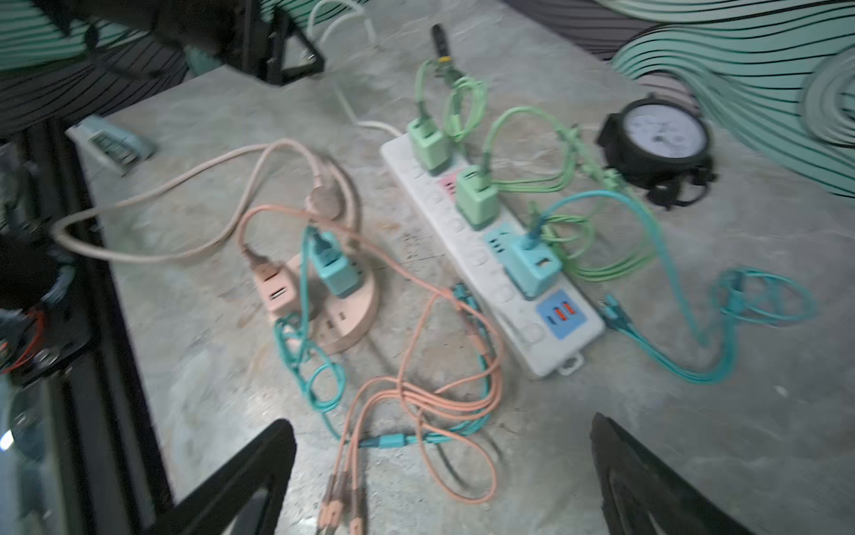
Question: lateral offset of the teal plug at <334, 266> from the gripper fingers in cm? Use signs: + is left.
Answer: 8.5

Question: Depth reading at the teal plug at <334, 266> in cm?
Answer: 25.0

